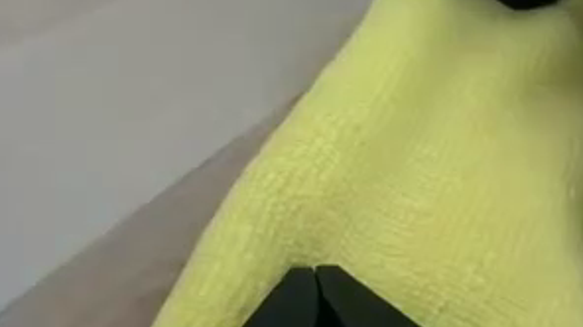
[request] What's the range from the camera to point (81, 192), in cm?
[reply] 9.8cm
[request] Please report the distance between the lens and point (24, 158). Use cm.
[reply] 9.8cm
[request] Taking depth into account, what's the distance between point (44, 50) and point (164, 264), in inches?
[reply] 1.8in
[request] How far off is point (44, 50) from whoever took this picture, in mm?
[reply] 111mm
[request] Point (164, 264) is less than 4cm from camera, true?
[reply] no
